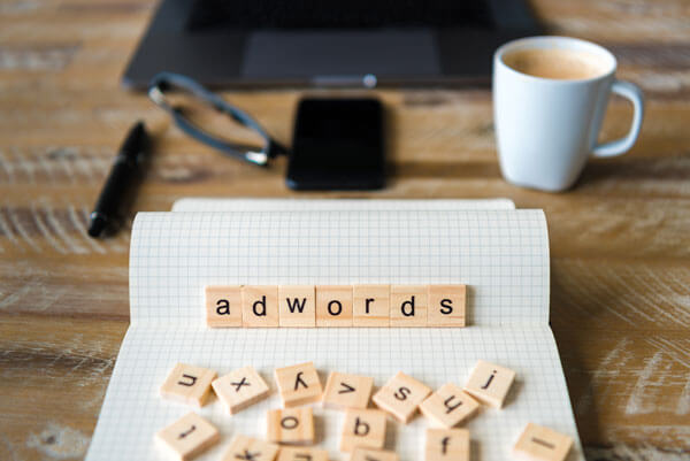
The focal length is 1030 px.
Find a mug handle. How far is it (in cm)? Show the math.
Location: (636, 121)
Endpoints: (614, 155), (635, 85)
Apparent size = √((635 - 614)² + (155 - 85)²) = 73 px
True size ≈ 4.9 cm
Distance = focal length × true size / apparent size = 1030 × 4.9 / 73 = 69.1 cm
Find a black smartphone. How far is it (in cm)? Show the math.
Location: (337, 145)
Endpoints: (288, 181), (382, 114)
Apparent size = √((382 - 288)² + (181 - 114)²) = 115 px
True size ≈ 8.2 cm
Distance = focal length × true size / apparent size = 1030 × 8.2 / 115 = 73.4 cm
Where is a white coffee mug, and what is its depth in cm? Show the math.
Location: (556, 116)
Endpoints: (504, 176), (610, 52)
Apparent size = √((610 - 504)² + (176 - 52)²) = 163 px
True size ≈ 10.6 cm
Distance = focal length × true size / apparent size = 1030 × 10.6 / 163 = 67.0 cm
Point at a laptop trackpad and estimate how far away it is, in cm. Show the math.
Location: (340, 54)
Endpoints: (244, 56), (437, 52)
Apparent size = √((437 - 244)² + (56 - 52)²) = 193 px
True size ≈ 15.7 cm
Distance = focal length × true size / apparent size = 1030 × 15.7 / 193 = 83.8 cm
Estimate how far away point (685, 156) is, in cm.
72.9
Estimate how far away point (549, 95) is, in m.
0.65
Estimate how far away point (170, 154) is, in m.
0.74
